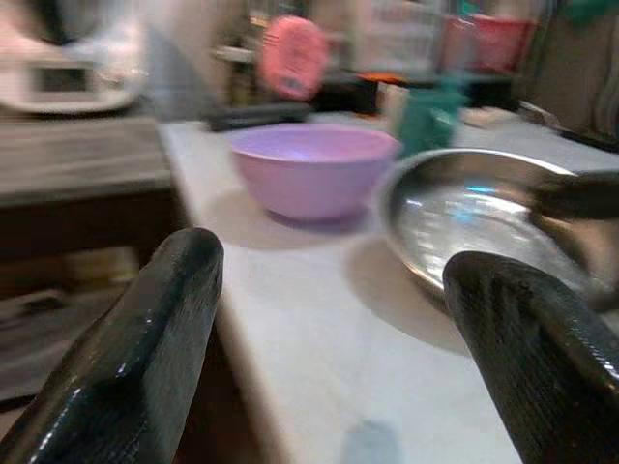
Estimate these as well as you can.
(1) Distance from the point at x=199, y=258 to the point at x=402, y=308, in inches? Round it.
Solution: 7 inches
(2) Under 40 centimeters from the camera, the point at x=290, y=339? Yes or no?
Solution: Yes
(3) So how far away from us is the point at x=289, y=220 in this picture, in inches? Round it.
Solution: 13 inches
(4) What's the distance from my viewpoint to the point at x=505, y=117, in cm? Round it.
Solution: 80 centimeters
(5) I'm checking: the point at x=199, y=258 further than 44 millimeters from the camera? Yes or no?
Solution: Yes
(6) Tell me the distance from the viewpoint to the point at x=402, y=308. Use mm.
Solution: 229 millimeters
